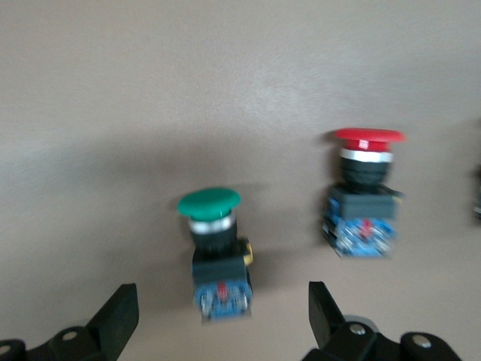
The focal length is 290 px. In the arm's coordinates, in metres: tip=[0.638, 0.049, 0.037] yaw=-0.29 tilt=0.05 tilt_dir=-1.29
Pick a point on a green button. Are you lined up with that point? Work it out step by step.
Green button: at (219, 251)
Where the gripper would land: (223, 275)
Gap right in the picture: about -0.002 m
Gap up in the picture: about 0.013 m
Picture right, in the arm's axes = (cos(yaw), sin(yaw)) = (cos(-0.29), sin(-0.29)) = (0.958, -0.286)
Picture up, in the arm's axes = (-sin(yaw), cos(yaw)) = (0.286, 0.958)
Move = gap right * picture right + gap up * picture up = -0.002 * (0.958, -0.286) + 0.013 * (0.286, 0.958) = (0.002, 0.013) m
Goal = tip + move = (0.638, 0.049) + (0.002, 0.013) = (0.640, 0.062) m
Distance to move = sqrt(0.002^2 + 0.013^2) = 0.013 m
Lined up (within 0.02 m)? 0.013 < 0.02, so yes
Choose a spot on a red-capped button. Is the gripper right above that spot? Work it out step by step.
Red-capped button: at (364, 192)
Where the gripper would land: (223, 275)
Gap right in the picture: about 0.087 m
Gap up in the picture: about 0.049 m
Picture right, in the arm's axes = (cos(yaw), sin(yaw)) = (cos(-0.29), sin(-0.29)) = (0.958, -0.286)
Picture up, in the arm's axes = (-sin(yaw), cos(yaw)) = (0.286, 0.958)
Move = gap right * picture right + gap up * picture up = 0.087 * (0.958, -0.286) + 0.049 * (0.286, 0.958) = (0.097, 0.022) m
Goal = tip + move = (0.638, 0.049) + (0.097, 0.022) = (0.735, 0.071) m
Distance to move = sqrt(0.097^2 + 0.022^2) = 0.099 m
Lined up (within 0.02 m)? 0.099 >= 0.02, so no
